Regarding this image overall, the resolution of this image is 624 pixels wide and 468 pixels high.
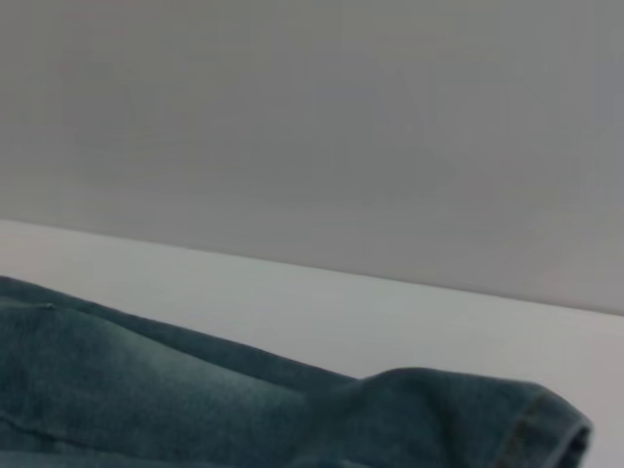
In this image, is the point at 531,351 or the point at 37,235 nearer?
the point at 531,351

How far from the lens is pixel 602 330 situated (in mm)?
324

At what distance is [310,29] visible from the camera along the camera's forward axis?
0.308 meters

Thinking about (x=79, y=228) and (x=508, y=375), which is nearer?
(x=508, y=375)

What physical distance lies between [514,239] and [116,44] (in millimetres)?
258

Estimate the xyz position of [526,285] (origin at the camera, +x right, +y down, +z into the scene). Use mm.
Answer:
(119, 29, 341)

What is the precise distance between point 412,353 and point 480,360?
0.035m

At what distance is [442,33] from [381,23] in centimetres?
3.0

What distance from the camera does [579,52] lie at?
0.880 feet

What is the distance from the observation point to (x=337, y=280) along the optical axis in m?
0.377

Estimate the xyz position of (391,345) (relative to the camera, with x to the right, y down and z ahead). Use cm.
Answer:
(4.0, 6.0, 32.4)

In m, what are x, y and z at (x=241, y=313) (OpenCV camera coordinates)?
(-0.047, 0.047, 0.357)

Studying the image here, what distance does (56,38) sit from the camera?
1.212 feet

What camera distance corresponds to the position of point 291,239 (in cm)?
38.3

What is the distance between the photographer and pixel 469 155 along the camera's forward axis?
0.312 metres

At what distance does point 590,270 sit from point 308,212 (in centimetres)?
16.3

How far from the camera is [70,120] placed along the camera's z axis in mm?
397

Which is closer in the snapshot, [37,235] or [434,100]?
[434,100]

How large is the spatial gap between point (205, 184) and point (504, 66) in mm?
198

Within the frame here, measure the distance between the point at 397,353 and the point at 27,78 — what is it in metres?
0.296

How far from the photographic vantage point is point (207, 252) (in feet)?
1.369
